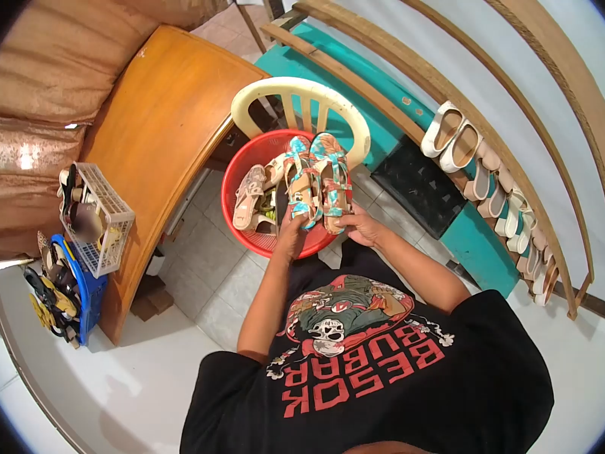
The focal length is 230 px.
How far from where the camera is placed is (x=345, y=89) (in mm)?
733

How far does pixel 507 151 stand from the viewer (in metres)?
0.321

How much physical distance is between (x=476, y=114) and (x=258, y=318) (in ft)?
1.972

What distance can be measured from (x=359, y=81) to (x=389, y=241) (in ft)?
1.477

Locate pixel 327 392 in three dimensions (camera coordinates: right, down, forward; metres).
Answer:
(0.024, 0.172, 0.196)

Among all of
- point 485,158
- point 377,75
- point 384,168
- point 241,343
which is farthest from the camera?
point 384,168

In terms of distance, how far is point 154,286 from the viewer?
1.556 meters

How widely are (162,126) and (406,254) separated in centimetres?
86.6

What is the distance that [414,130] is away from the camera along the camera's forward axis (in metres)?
0.554

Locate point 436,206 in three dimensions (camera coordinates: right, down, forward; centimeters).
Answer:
(63.1, -9.3, 96.3)

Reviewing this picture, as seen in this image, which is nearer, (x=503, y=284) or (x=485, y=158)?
(x=485, y=158)

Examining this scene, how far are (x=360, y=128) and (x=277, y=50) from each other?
569 millimetres

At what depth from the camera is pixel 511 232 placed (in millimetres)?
485

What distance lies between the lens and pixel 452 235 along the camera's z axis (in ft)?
2.517

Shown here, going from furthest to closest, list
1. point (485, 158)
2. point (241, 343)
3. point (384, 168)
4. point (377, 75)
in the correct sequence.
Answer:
point (384, 168) > point (377, 75) > point (485, 158) > point (241, 343)

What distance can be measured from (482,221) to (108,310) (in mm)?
1784

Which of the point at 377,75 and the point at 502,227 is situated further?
the point at 377,75

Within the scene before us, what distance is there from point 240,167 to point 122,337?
47.39 inches

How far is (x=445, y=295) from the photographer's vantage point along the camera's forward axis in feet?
1.222

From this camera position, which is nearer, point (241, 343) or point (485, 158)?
point (241, 343)

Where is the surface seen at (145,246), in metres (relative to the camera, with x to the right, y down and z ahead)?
(-0.612, 0.075, 0.755)

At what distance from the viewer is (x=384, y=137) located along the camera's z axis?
2.431 feet

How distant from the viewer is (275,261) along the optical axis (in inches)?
20.08
